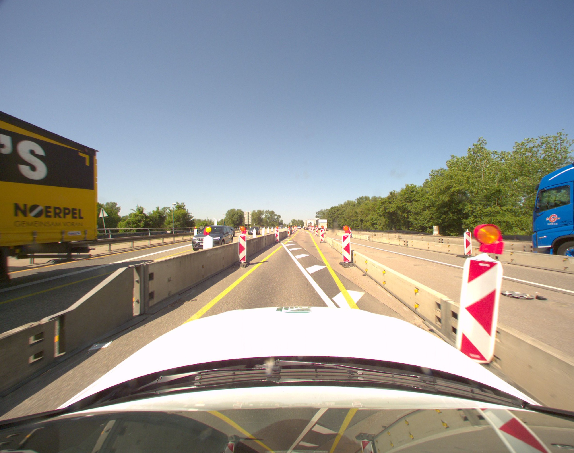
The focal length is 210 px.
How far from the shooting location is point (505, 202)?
80.4ft

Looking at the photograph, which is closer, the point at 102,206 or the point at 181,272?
the point at 181,272

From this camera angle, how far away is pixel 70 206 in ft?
20.5

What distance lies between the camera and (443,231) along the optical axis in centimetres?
3096

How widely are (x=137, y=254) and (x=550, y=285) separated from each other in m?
16.2

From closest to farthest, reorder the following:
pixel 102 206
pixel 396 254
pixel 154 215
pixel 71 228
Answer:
pixel 71 228 < pixel 102 206 < pixel 396 254 < pixel 154 215

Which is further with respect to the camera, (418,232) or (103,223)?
(418,232)

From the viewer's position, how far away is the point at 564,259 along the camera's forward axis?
22.0ft

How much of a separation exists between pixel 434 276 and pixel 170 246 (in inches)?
688

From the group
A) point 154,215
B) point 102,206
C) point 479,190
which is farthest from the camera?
point 479,190

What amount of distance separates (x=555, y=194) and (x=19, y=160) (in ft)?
52.4

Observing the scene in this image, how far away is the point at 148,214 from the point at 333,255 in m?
24.2

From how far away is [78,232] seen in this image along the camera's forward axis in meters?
6.52

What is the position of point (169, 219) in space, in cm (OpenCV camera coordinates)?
(-1786, -81, 3153)

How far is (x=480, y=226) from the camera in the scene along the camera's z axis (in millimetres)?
25476

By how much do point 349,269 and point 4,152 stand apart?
9.47 m

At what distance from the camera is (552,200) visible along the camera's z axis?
7.61 m

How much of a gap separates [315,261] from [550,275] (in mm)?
7183

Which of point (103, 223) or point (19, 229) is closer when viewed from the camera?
point (19, 229)

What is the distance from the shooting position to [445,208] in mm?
30952

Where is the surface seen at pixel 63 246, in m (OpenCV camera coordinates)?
(-7.04, 0.65, 6.64)

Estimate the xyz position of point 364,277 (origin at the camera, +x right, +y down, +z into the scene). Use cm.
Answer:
(221, 153, 643)

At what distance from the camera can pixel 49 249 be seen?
18.7 ft
